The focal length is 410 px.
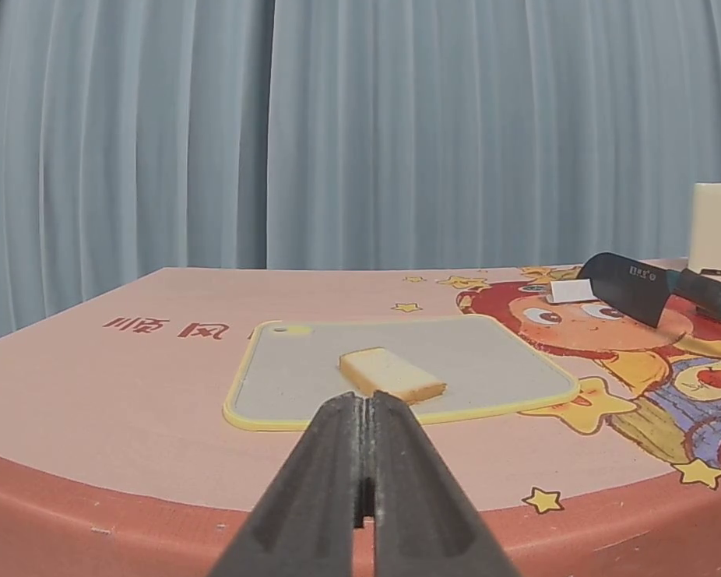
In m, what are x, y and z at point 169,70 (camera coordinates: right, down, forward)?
(-0.622, -0.676, 1.101)

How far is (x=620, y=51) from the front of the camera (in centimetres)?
106.2

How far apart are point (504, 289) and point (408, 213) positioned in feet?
2.091

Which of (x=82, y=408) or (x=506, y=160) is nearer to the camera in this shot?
(x=82, y=408)

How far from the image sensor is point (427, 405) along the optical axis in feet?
0.938

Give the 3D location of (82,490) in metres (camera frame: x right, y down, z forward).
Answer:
(-0.142, 0.113, 0.184)

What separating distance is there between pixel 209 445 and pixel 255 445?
0.091 feet

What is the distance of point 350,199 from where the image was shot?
1194 millimetres

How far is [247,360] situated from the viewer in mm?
351

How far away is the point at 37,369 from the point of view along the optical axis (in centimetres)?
30.3

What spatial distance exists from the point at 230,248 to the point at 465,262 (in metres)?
0.711

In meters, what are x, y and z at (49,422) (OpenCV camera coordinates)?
(-0.207, 0.101, 0.236)

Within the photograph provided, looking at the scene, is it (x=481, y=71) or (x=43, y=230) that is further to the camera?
(x=43, y=230)

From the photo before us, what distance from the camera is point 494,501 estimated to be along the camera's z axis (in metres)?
0.194

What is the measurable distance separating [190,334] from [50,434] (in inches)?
7.77

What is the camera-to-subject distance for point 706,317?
1.313 feet

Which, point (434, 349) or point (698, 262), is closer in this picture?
point (434, 349)

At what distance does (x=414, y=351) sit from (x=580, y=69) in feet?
3.947

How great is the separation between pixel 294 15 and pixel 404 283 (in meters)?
0.936

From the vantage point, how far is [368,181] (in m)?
1.208

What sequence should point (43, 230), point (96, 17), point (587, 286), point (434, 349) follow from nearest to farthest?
point (434, 349), point (587, 286), point (96, 17), point (43, 230)

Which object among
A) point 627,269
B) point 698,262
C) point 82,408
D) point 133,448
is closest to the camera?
point 133,448

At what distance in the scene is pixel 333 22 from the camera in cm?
105.5
